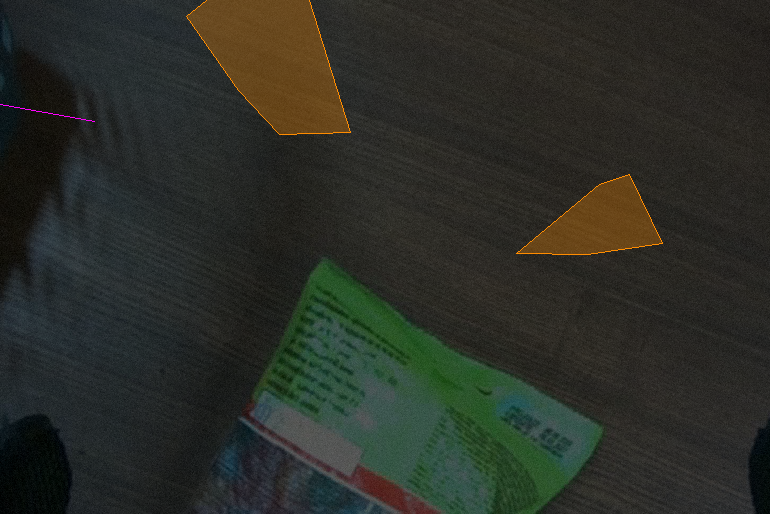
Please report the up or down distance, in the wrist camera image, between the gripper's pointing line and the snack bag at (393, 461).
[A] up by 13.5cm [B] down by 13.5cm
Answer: [B]
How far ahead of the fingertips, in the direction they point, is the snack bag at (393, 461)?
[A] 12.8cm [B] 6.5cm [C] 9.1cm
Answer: [A]
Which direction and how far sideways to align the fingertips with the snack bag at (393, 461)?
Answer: Left by 0.7cm
